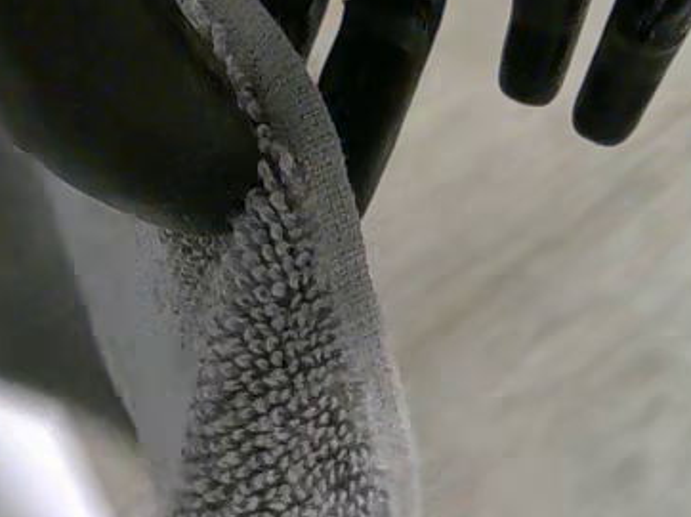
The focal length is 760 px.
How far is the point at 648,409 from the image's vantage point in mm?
595

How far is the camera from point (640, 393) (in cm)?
60.0

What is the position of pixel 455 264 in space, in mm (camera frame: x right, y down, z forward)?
(96, 6, 673)

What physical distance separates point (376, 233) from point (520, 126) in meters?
0.164

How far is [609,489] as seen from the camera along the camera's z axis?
58.0 centimetres

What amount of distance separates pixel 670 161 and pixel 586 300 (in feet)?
0.473

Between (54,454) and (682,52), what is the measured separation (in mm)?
675

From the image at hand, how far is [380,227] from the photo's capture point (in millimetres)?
701

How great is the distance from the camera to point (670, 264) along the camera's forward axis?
2.068ft

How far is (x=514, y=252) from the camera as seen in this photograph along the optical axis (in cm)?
66.4

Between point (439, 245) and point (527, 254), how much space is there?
0.252 feet

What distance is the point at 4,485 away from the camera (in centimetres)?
56.8

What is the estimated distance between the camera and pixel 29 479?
0.605 m

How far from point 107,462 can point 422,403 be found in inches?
11.71

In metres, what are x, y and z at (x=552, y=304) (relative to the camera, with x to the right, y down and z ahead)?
(0.174, 0.039, 0.641)

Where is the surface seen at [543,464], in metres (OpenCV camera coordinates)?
(0.157, 0.165, 0.598)

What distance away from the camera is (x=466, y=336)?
25.52 inches
